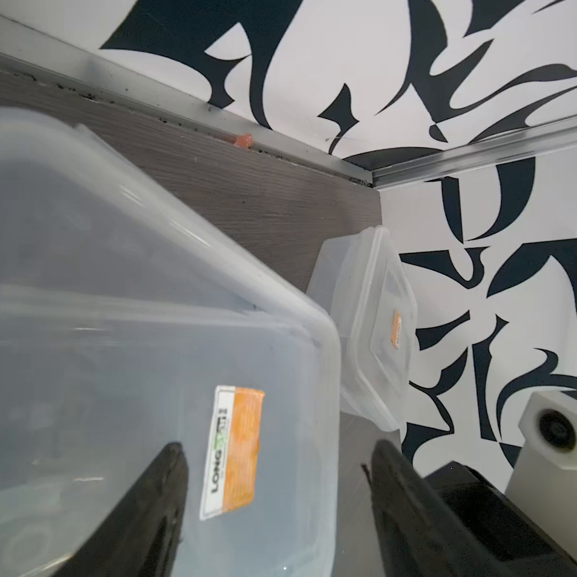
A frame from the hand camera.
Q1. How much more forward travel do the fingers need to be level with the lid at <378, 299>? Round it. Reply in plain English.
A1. The forward offset of the lid at <378, 299> from the gripper's fingertips along the gripper's axis is 0.24 m.

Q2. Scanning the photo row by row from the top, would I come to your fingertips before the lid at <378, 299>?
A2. No.

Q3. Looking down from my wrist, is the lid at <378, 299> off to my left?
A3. no

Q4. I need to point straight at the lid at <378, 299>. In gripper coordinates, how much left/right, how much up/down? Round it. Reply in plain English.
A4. The alignment correction needed for the lid at <378, 299> in the end effector's frame is 0.11 m right and 0.09 m down.

